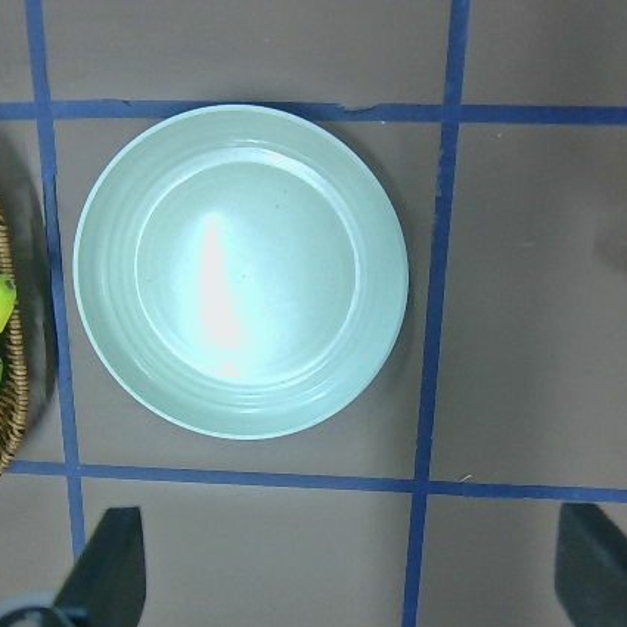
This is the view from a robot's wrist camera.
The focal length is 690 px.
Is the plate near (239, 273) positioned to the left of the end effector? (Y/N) Y
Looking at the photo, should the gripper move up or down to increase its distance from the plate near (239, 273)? Down
